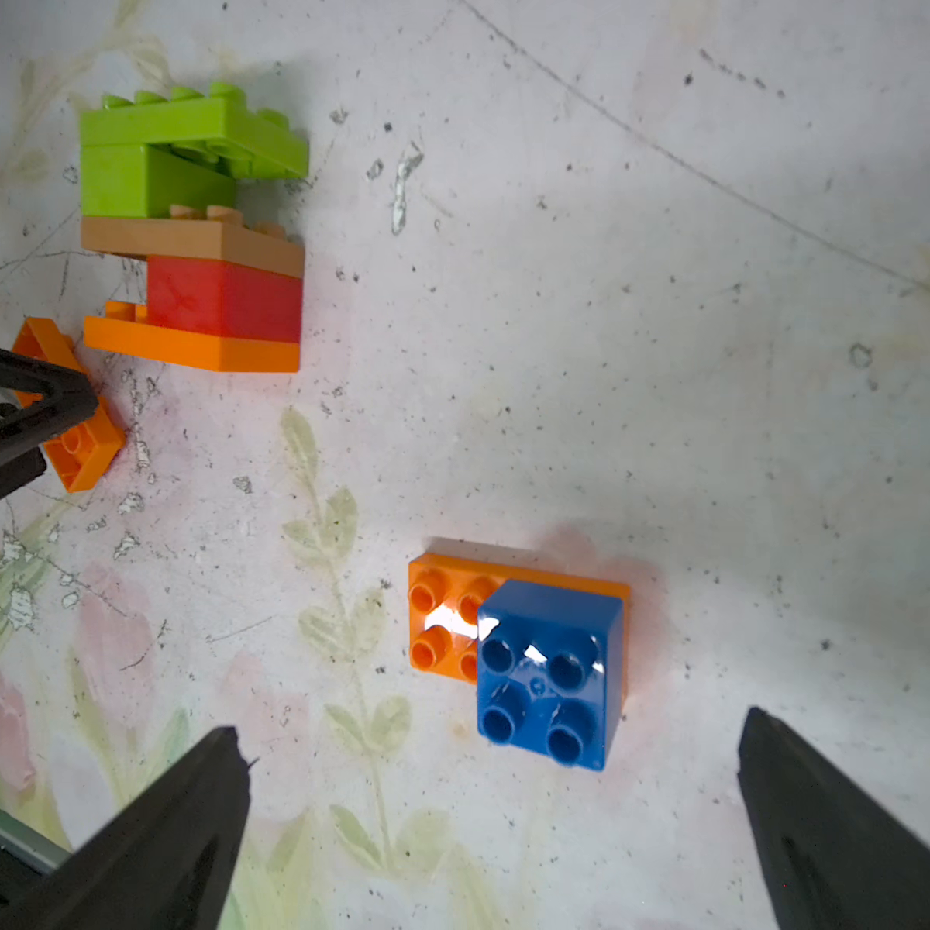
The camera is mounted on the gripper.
Q: The blue brick at column 551, row 660 on the left side of the tool? (Y/N)
A: N
Q: How far in front of the tool tip does the long orange lego brick at column 452, row 586 sit along the gripper's pointing direction, ignoring sideways offset in centimeters?
A: about 5.6 cm
Q: Left or right of the claw is the long orange lego brick at column 452, row 586?
A: left
